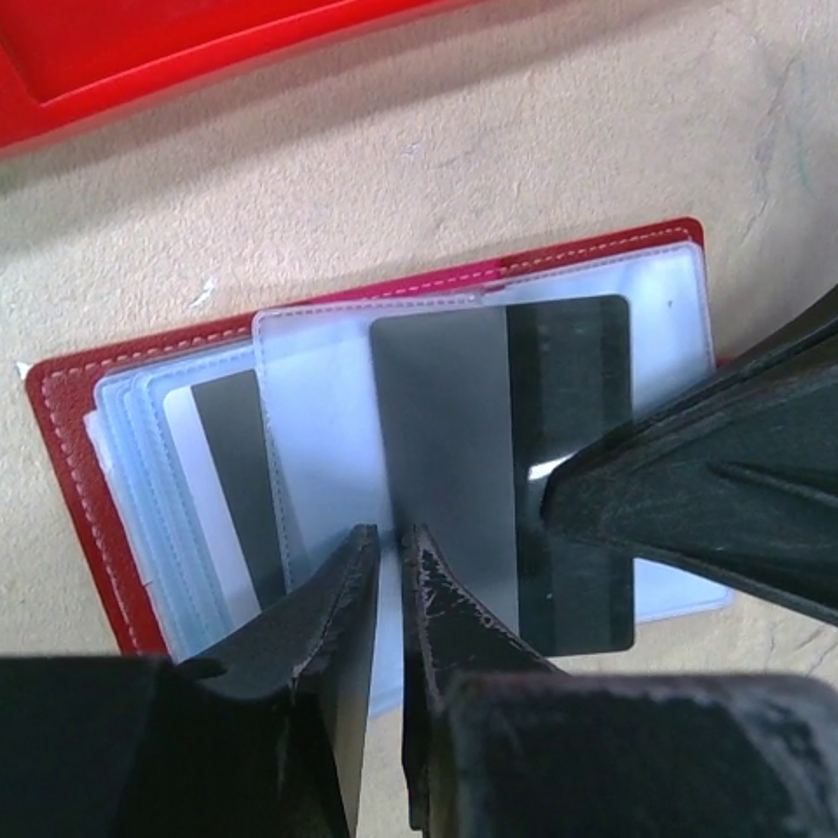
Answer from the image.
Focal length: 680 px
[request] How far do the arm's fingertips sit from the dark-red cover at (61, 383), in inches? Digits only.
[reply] 2.9
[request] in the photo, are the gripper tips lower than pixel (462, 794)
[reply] no
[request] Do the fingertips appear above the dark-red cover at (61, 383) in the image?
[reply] no
